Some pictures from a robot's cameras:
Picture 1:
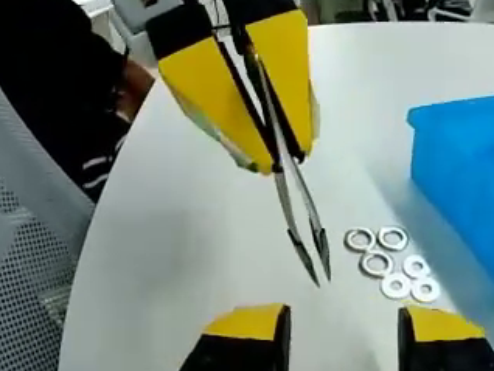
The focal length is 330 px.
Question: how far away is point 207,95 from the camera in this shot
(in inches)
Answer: Roughly 3.7 inches from the viewpoint.

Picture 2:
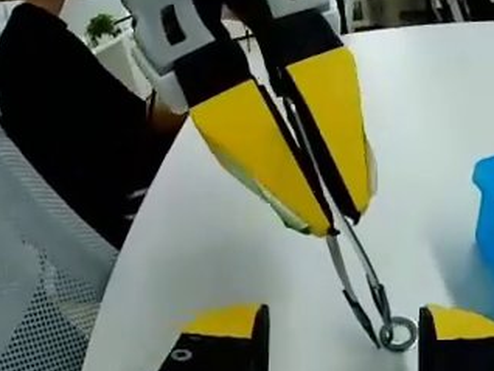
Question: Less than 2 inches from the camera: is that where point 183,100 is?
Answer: no

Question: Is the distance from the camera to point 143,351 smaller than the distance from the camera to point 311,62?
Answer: no

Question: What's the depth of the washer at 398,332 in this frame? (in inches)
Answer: The washer at 398,332 sits about 5.3 inches away.

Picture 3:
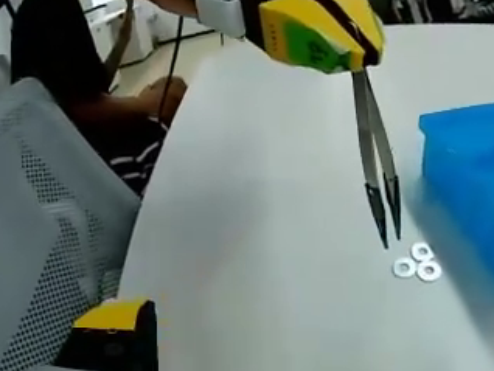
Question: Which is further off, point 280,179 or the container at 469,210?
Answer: Point 280,179 is the farther one.

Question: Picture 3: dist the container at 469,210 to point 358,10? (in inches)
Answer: Straight line: 5.8 inches.

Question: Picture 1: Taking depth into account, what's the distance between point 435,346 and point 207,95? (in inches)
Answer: They're about 3.8 inches apart.

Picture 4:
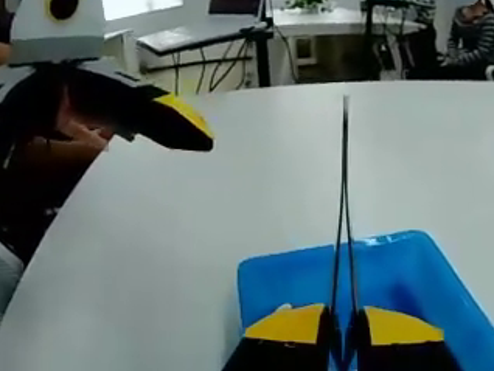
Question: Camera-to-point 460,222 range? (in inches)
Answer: Depth: 10.0 inches.

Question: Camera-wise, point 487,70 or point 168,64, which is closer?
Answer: Closer: point 487,70

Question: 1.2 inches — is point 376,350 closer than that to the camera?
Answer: no

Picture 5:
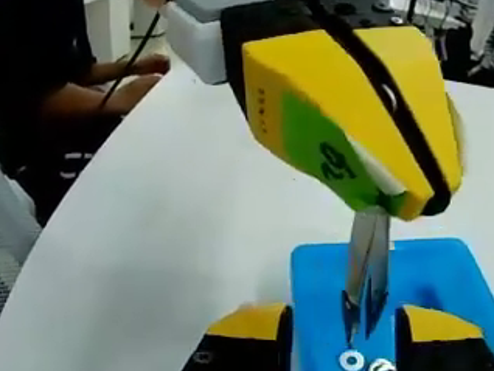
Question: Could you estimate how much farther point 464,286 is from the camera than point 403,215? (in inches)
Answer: By about 4.7 inches.

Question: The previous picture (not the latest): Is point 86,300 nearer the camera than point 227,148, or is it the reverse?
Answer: Point 86,300 is closest.

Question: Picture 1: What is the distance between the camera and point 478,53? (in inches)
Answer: Its depth is about 16.7 inches.

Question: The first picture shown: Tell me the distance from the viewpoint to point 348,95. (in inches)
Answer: About 13.4 inches.

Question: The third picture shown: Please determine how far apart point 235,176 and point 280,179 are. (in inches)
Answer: About 1.7 inches.

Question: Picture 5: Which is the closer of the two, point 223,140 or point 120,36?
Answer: Point 223,140 is closest.

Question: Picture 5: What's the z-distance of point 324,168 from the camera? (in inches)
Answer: I'd estimate 2.6 inches.

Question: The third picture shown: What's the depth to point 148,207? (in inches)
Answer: That's 11.5 inches.

